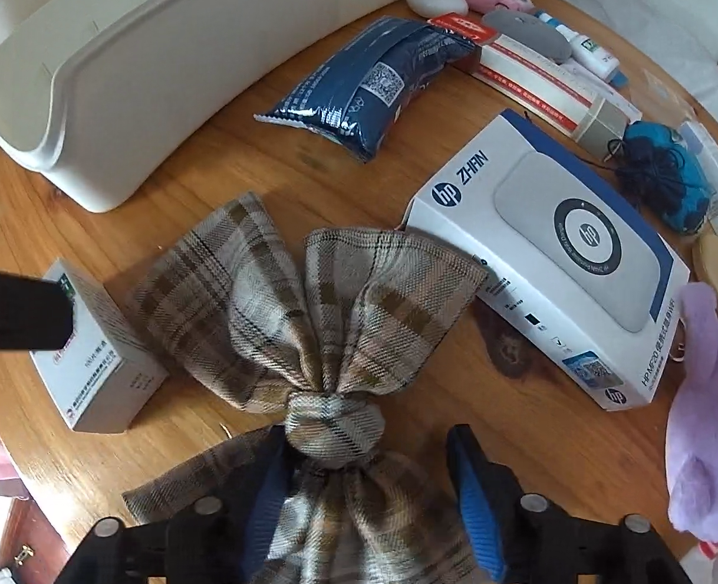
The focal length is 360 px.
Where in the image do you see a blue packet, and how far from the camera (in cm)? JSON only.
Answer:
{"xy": [369, 83], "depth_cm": 15.5}

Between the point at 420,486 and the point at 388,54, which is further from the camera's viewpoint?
the point at 388,54

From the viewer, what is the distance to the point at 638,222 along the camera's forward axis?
0.424ft

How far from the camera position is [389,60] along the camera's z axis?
0.16 metres

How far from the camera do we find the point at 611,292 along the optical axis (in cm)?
11.7

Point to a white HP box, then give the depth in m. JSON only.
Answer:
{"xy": [546, 260], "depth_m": 0.121}

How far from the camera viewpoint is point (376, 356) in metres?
0.11

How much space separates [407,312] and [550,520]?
2.91 inches

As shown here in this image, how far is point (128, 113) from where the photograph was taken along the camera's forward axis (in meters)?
0.12

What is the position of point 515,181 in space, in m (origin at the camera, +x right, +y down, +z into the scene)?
(0.061, -0.046, 0.131)

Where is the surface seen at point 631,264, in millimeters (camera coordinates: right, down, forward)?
(113, -15, 121)

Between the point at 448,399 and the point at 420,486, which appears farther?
the point at 448,399

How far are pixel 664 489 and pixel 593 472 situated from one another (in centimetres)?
6.0

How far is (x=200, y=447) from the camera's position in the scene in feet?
0.41

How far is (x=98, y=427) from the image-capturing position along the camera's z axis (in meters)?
0.10

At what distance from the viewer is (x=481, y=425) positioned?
13.2 cm

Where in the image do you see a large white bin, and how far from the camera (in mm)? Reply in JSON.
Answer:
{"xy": [179, 65], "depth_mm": 126}

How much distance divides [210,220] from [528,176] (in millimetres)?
132

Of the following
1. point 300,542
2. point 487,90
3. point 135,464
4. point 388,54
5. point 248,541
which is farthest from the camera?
point 487,90

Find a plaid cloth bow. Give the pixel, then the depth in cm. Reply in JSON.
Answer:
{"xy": [333, 337], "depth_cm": 11.2}

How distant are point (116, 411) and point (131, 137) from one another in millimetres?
119

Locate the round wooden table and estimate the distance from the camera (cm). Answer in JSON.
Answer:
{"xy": [515, 455], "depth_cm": 12.8}
